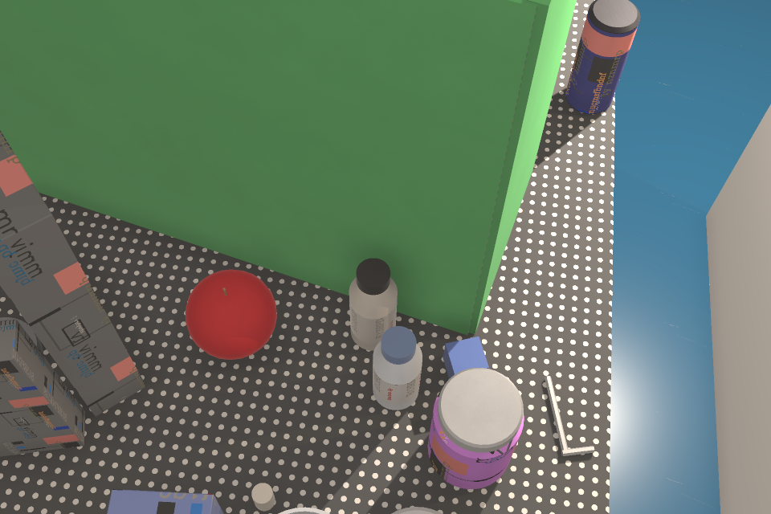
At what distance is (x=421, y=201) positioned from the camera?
71.4 centimetres

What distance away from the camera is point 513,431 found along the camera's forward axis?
28.08 inches

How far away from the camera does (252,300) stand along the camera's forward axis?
812 mm

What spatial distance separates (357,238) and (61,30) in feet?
0.965

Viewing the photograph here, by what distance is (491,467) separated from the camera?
744mm

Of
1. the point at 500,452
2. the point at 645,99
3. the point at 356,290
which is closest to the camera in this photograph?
the point at 500,452

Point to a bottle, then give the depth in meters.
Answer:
[397, 369], 0.768 meters

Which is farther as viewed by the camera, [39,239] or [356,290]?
[356,290]

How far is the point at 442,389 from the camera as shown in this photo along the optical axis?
73.1cm

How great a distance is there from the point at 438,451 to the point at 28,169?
506 millimetres

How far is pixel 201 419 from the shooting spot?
0.829m

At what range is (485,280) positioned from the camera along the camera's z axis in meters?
0.786

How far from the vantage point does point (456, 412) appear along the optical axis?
72.0cm

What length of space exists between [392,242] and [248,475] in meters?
0.244

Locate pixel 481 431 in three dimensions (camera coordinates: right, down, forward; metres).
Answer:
(0.076, 0.138, 0.712)

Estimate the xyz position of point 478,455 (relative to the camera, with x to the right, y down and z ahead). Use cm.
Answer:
(7.4, 15.9, 72.1)

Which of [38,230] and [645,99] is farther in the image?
[645,99]

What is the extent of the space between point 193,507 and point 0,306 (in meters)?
0.321
